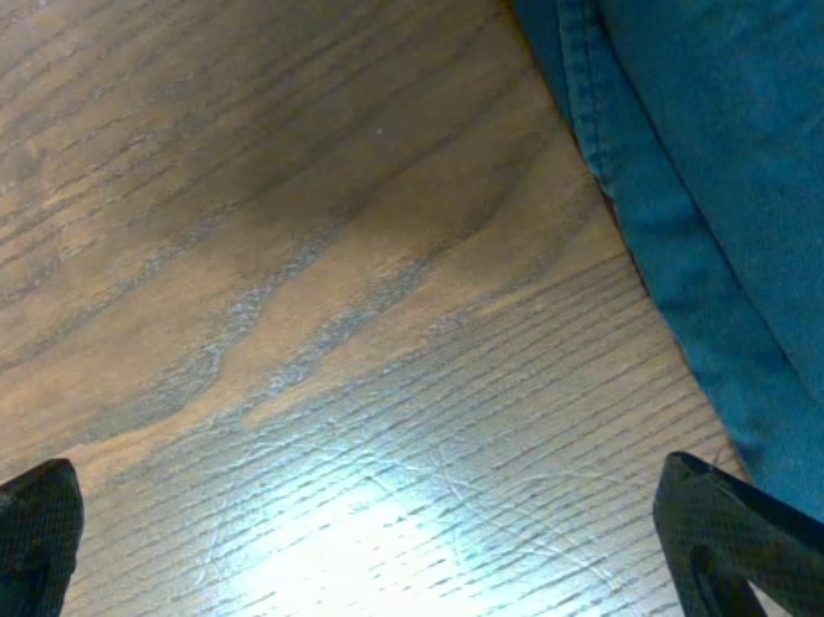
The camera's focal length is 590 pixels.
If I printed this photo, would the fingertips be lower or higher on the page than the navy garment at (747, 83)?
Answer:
lower
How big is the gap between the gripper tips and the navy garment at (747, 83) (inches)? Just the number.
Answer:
5.9
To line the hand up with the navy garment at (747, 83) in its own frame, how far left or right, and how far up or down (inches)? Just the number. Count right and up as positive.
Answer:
(4.0, 2.3)
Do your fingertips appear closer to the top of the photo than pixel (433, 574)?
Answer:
yes
